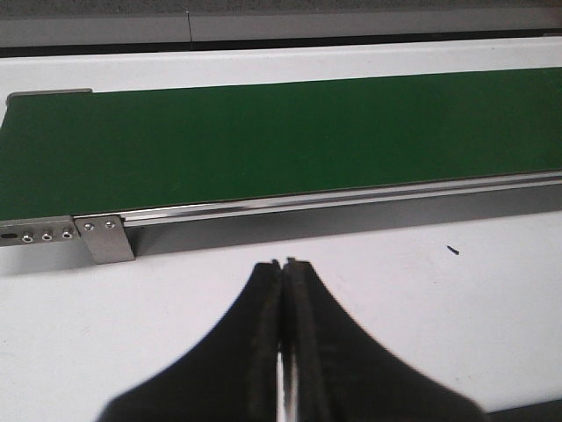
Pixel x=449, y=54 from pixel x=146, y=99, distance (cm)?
43.7 centimetres
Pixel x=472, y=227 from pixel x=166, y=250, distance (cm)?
30.2 centimetres
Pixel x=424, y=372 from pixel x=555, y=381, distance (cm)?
10.6 centimetres
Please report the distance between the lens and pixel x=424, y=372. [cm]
34.6 centimetres
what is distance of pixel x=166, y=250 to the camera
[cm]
39.9 centimetres
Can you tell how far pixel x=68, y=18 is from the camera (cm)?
53.2 centimetres
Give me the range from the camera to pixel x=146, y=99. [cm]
42.5 centimetres
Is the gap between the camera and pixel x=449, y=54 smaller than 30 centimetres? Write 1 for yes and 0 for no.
0
